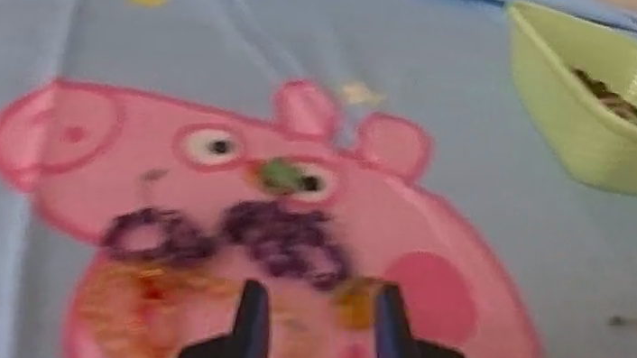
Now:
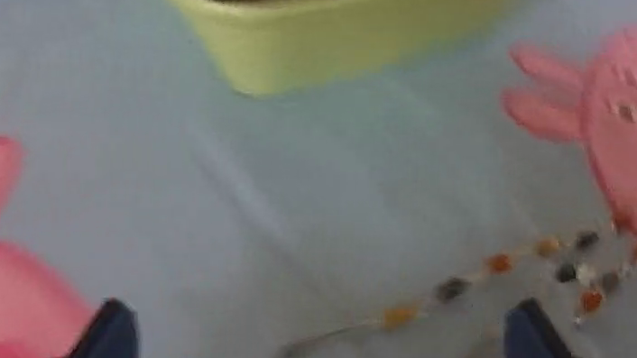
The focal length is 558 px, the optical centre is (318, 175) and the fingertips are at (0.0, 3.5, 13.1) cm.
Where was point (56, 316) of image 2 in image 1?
[479, 255]
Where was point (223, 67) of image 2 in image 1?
[559, 149]
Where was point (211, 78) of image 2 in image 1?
[550, 152]
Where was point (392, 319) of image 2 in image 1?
out of view
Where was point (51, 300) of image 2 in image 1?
[476, 245]
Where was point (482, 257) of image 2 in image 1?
out of view
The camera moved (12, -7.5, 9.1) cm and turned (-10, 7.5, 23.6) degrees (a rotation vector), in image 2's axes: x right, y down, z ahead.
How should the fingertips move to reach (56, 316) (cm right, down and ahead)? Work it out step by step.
Match in image 1: (479, 255)
Lens distortion: too large to triangulate
Depth ≈ 15.3 cm
Right of the camera ≈ -8.0 cm
Down from the camera ≈ 4.3 cm
From the fingertips = (right, down, depth) - fingertips = (-8.0, 4.3, 15.3) - (0.0, 3.5, 13.1) = (-8.0, 0.8, 2.2) cm
Would closing now pinch that exact spot? no
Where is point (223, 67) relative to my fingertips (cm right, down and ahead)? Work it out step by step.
Match in image 1: (559, 149)
Lens distortion: too large to triangulate
Depth ≈ 21.8 cm
Right of the camera = (x - centre x) · depth / focal length = (223 - 318) · 21.8 / 558 = -3.7 cm
Down from the camera = (y - centre y) · depth / focal length = (67 - 175) · 21.8 / 558 = -4.2 cm
From the fingertips = (right, down, depth) - fingertips = (-3.7, -4.2, 21.8) - (0.0, 3.5, 13.1) = (-3.7, -7.7, 8.7) cm
Would closing now pinch that exact spot? no
